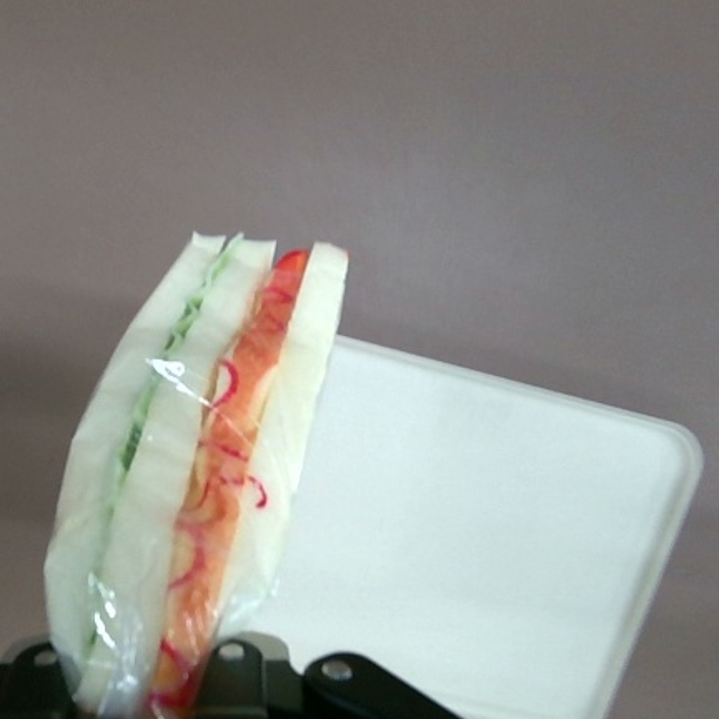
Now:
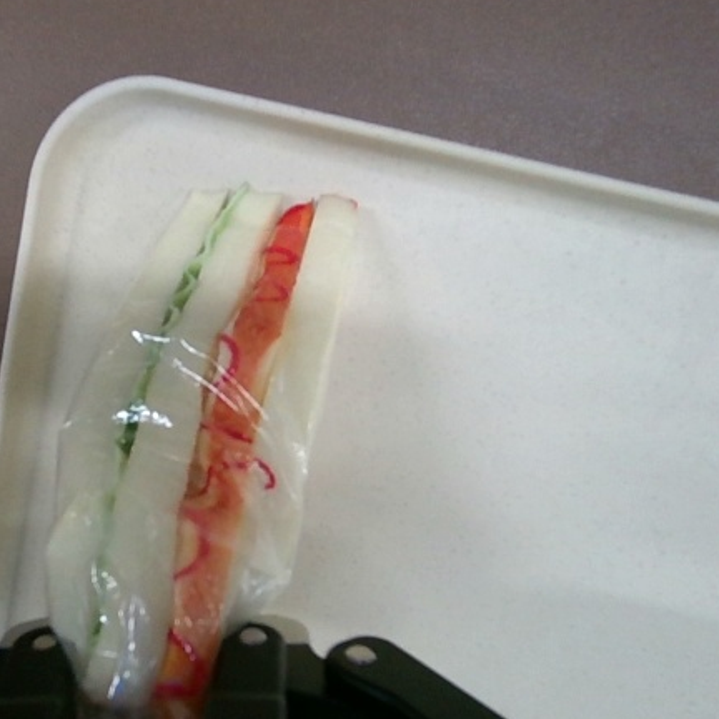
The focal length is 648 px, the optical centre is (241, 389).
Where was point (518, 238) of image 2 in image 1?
[386, 375]
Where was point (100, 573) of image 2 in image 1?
moved
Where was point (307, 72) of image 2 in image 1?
hidden
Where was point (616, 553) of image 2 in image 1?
[425, 498]
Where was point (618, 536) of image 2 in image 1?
[425, 491]
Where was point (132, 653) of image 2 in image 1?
moved
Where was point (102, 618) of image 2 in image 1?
moved
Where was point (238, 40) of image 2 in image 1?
hidden
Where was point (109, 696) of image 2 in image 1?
moved
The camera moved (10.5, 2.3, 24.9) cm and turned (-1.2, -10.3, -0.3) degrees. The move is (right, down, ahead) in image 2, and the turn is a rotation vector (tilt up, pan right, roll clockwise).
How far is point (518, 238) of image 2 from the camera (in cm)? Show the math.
In image 1: (386, 375)
Lens distortion: small
With the camera's turn undone = (386, 375) rotated by (1.2, 10.3, 0.3) degrees = (515, 361)
Disparity in y = 361 - 238 = 123 px
Pixels from centre = 361 - 389 = -28 px
Depth = (focal length · move down - pixels from centre · move ahead) / disparity = (648 · 2.3 - (-28) · 24.9) / 123 = (1490.4 - (-697.2)) / 123 = 2187.6 / 123 = 17.8 cm
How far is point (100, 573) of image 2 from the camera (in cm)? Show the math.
In image 1: it moved, so can't triangulate
Depth by eye ≈ 11.2 cm
